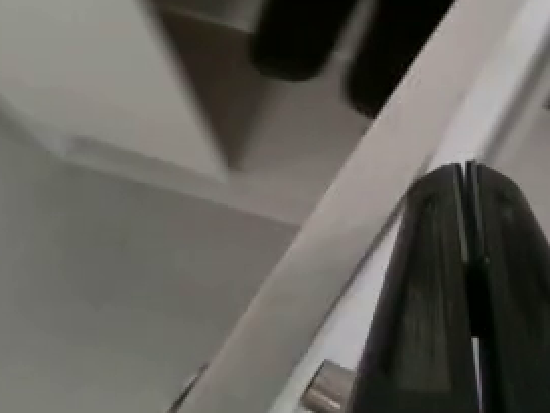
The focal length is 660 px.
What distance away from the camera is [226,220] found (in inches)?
37.49

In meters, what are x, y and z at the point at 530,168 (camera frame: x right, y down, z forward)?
(0.372, -0.057, 0.910)

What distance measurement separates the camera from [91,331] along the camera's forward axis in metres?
0.947

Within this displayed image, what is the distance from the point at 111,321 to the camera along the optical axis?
0.948 metres

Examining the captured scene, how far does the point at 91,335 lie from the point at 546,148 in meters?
0.687

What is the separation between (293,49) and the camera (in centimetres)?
62.0

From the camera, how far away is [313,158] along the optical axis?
2.746ft

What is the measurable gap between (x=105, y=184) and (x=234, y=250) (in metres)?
0.207

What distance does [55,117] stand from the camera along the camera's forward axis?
0.863m

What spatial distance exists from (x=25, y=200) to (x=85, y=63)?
15.54 inches

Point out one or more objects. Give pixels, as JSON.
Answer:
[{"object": "open door", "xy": [403, 164]}]

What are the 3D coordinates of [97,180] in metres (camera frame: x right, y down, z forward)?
(-0.239, -0.036, 0.998)

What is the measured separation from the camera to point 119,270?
3.160 ft

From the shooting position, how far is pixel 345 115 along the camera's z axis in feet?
2.781
